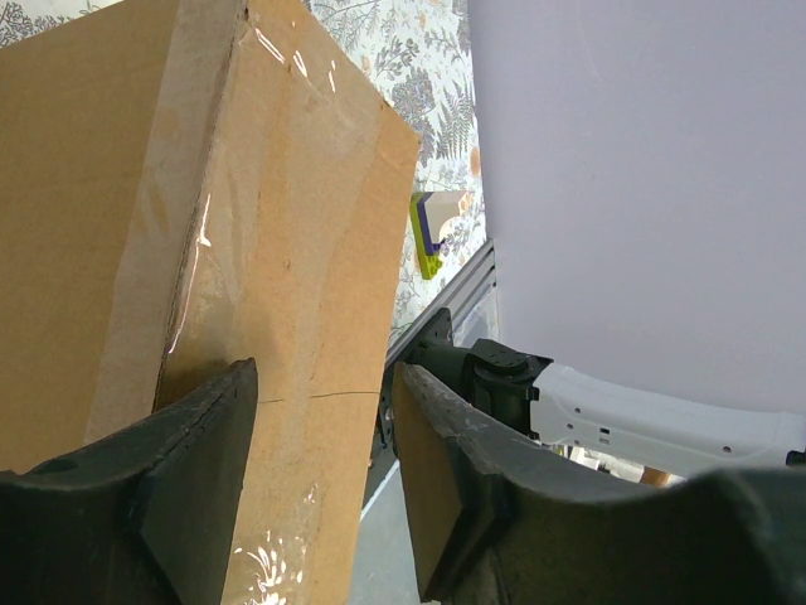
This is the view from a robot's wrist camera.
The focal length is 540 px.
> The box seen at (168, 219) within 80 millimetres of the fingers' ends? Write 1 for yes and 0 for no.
1
